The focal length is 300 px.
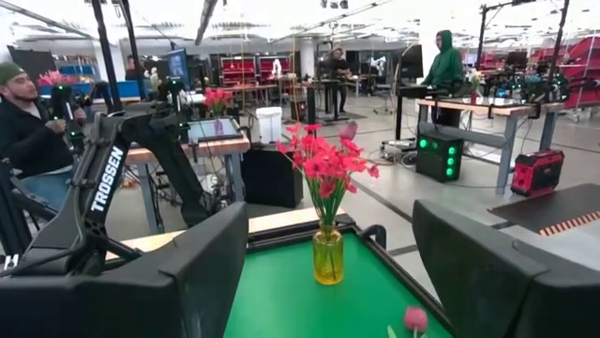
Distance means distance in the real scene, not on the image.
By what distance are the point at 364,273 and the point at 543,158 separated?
118.36 inches

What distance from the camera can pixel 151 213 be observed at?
6.579ft

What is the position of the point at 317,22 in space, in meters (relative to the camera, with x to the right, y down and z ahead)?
(0.316, -2.391, 5.035)

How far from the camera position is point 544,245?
212.6 centimetres

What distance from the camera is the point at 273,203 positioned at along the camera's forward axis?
9.574ft

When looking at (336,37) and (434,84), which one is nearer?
(434,84)

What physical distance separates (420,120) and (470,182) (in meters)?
0.980

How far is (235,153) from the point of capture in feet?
6.918

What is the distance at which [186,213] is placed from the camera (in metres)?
0.665

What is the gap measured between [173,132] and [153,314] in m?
0.532

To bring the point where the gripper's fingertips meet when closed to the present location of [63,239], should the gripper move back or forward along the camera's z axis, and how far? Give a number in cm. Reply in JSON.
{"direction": "forward", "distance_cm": 25.7}

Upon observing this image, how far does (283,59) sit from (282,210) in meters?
3.269

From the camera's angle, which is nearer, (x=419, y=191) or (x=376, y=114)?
(x=419, y=191)

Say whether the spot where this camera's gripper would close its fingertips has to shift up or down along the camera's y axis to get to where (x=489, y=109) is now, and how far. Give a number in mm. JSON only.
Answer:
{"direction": "up", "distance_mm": 559}

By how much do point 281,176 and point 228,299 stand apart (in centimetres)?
271.7

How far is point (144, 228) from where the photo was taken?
2.499 metres

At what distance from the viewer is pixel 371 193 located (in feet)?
10.398

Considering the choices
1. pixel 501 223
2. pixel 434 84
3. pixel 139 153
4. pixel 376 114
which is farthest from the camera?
pixel 376 114

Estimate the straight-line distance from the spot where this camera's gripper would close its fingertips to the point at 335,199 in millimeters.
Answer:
444

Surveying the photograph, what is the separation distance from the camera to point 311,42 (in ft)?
16.937

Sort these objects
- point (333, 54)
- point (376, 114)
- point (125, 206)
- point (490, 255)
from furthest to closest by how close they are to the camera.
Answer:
point (376, 114)
point (333, 54)
point (125, 206)
point (490, 255)

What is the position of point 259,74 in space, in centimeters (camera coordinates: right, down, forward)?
(-66.2, -154.9, 514.7)

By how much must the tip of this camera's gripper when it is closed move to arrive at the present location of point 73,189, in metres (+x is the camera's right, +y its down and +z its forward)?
(-0.312, 0.012, 0.296)

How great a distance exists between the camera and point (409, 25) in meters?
5.033

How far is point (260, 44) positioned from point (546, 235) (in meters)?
4.544

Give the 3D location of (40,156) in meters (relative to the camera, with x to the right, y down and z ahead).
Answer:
(-1.576, -0.060, 1.844)
